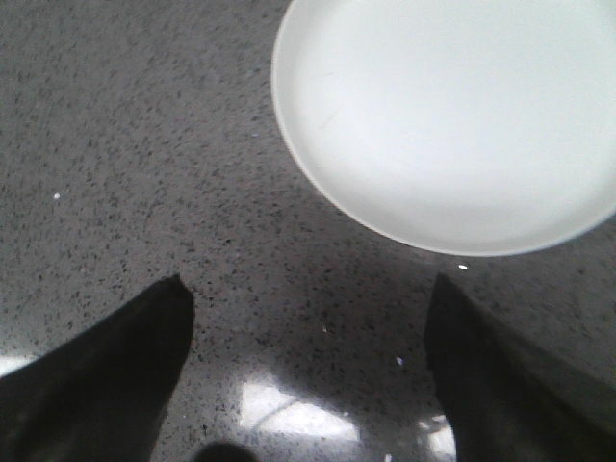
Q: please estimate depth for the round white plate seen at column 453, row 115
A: The distance from the camera to the round white plate seen at column 453, row 115 is 242 mm.
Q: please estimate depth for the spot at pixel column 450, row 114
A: The distance from the camera to the spot at pixel column 450, row 114 is 242 mm.
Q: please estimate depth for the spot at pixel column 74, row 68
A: The distance from the camera to the spot at pixel column 74, row 68 is 292 mm.
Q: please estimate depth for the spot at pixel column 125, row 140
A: The distance from the camera to the spot at pixel column 125, row 140 is 271 mm.
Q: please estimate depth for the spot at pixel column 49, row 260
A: The distance from the camera to the spot at pixel column 49, row 260 is 258 mm.
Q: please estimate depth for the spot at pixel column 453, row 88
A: The distance from the camera to the spot at pixel column 453, row 88 is 246 mm.
